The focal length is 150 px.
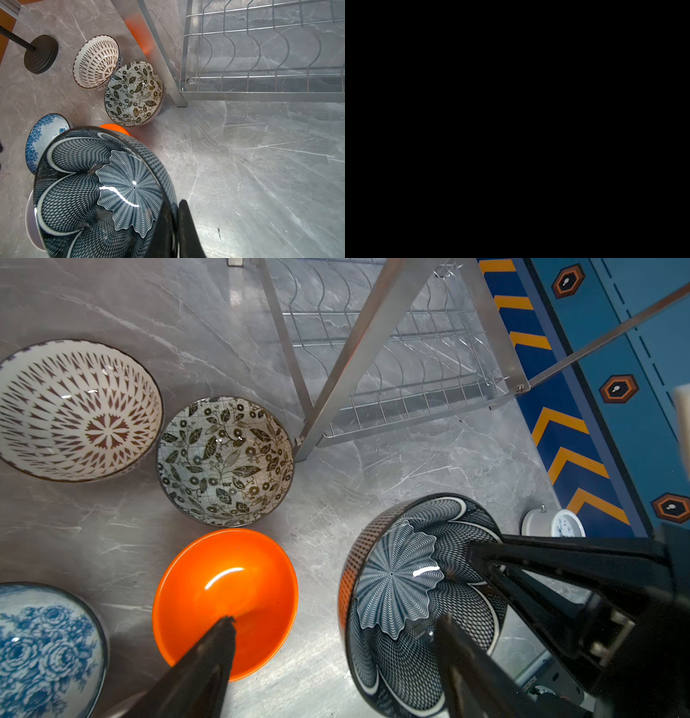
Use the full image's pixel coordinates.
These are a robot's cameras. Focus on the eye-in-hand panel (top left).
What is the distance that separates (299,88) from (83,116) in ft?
1.442

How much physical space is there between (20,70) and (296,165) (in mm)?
737

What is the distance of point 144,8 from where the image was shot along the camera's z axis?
11.1cm

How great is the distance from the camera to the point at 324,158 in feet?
0.688

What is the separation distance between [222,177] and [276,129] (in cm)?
11.5

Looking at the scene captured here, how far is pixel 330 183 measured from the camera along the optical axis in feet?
0.666

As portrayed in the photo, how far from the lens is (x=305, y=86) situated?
233mm

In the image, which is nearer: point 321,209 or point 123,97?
point 321,209

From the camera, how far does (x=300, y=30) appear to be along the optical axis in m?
0.251

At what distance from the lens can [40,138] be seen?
1.060 ft

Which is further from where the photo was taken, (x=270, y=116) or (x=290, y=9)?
(x=290, y=9)

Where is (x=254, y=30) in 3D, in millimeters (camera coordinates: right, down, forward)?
(159, -179, 274)

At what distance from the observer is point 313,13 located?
0.249 metres

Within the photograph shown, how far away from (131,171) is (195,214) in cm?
16.6

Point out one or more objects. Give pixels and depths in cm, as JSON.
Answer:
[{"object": "dark blue petal-patterned bowl", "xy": [98, 191], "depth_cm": 14.1}]

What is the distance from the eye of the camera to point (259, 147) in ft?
0.773

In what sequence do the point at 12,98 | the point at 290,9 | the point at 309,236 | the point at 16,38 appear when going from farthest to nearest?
the point at 12,98, the point at 16,38, the point at 290,9, the point at 309,236

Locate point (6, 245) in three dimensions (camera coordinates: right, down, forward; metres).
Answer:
(-0.379, 0.248, 0.345)
